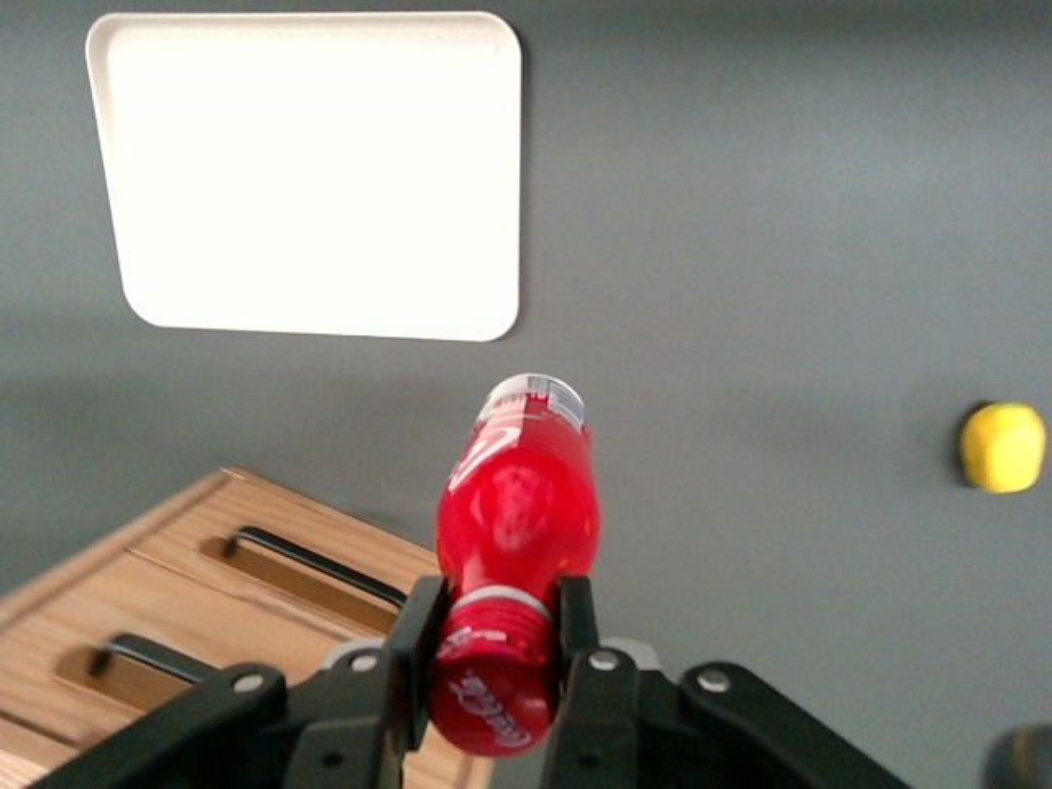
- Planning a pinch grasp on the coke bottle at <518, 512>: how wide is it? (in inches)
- 1.5 inches.
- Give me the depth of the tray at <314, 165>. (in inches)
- 21.8 inches.
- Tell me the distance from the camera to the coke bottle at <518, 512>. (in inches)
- 6.4 inches.
